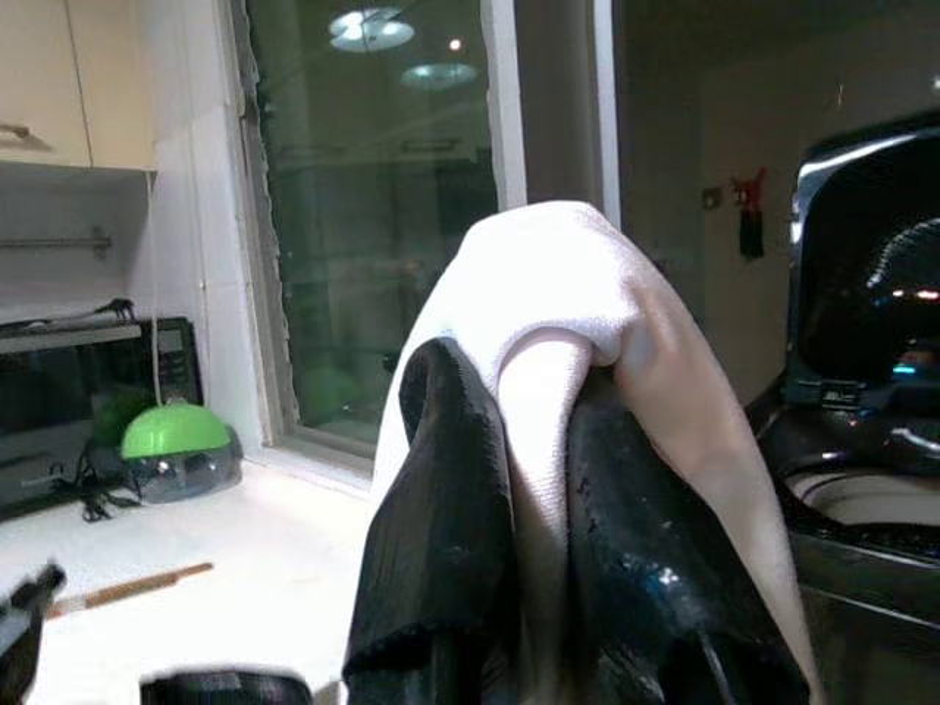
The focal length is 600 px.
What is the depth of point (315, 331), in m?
1.008
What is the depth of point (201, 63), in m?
1.059
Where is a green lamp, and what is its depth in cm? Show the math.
Position in the image: (178, 441)
Edges: (165, 406), (189, 497)
Apparent size = sqrt((189 - 165)**2 + (497 - 406)**2) = 94 px
True size ~ 16.1 cm
Distance = focal length * true size / apparent size = 600 * 16.1 / 94 = 102.8 cm
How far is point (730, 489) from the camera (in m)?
0.098
